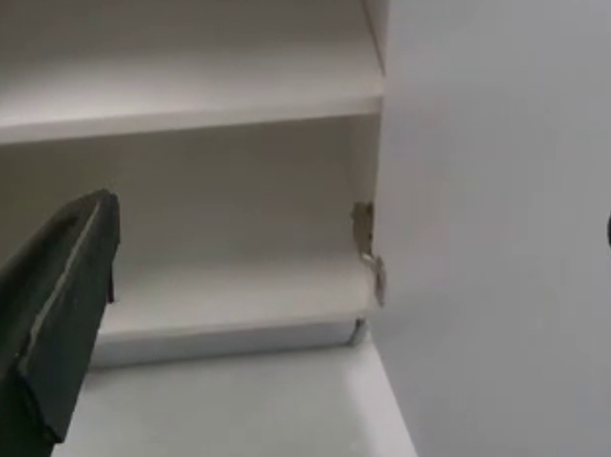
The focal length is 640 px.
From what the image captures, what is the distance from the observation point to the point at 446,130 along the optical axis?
0.41m

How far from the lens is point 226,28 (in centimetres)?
56.7

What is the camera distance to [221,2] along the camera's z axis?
23.27 inches

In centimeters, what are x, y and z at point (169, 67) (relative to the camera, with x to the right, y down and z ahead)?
(-11.2, -13.3, 52.9)

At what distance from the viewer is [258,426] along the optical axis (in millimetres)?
742

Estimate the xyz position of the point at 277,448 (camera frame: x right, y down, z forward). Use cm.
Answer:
(-3.1, 25.0, 72.7)

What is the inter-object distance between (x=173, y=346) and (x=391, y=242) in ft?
1.11

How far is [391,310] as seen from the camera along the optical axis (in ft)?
2.06

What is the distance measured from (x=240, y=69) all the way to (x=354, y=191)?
274 millimetres

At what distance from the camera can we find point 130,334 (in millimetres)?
693

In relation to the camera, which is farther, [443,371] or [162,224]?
[162,224]

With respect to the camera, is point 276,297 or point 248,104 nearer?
point 248,104

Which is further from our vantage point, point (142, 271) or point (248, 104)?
point (142, 271)

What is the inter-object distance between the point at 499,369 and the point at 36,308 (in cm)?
36.4

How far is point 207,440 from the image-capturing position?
2.413ft

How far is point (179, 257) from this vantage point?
0.75 m

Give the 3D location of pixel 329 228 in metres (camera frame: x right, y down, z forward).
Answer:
(0.028, -0.001, 0.767)

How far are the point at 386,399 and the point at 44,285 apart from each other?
2.294ft

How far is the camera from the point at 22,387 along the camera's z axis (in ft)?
0.28

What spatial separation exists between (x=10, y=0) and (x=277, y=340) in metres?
0.46

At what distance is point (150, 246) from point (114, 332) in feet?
0.39
